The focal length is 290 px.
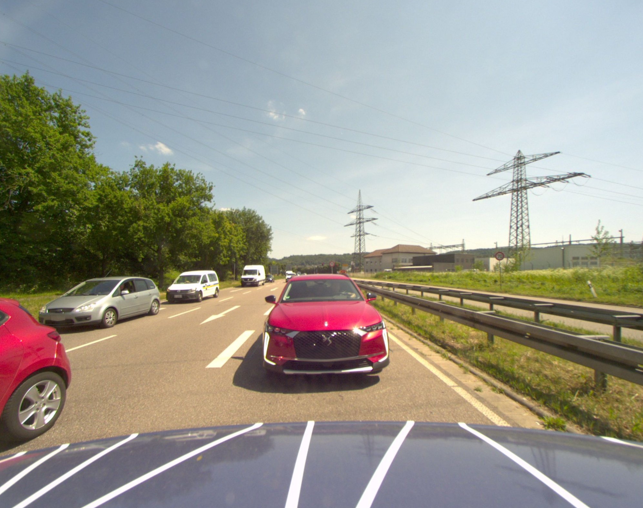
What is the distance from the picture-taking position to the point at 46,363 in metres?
2.89

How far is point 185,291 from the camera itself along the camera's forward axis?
1542 centimetres

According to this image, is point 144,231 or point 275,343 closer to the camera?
point 275,343

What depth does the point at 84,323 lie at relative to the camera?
790 cm

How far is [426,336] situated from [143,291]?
10219mm

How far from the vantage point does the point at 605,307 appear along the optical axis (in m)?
14.9

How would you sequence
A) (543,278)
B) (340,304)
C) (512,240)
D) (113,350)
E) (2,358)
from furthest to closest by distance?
1. (512,240)
2. (543,278)
3. (113,350)
4. (340,304)
5. (2,358)

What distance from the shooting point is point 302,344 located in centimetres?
364

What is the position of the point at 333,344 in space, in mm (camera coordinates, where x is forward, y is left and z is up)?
(3579, -137, -1126)

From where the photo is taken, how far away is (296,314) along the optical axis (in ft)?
15.2

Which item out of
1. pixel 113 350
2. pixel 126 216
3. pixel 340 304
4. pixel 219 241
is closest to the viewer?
pixel 340 304

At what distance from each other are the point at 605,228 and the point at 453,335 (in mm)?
30440

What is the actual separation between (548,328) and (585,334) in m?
0.86

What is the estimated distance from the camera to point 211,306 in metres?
14.6

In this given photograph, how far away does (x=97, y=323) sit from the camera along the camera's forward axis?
26.8 ft

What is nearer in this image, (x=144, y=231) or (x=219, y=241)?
(x=144, y=231)

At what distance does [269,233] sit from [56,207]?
124 ft

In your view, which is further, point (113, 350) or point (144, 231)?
point (144, 231)

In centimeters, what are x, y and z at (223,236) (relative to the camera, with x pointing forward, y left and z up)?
(3225, 1092, 189)

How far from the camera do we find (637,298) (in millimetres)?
15362

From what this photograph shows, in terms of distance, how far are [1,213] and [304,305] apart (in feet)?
80.0

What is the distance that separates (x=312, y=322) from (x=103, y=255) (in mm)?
32769

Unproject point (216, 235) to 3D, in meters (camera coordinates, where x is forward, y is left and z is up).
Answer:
(31.76, 11.51, 1.96)
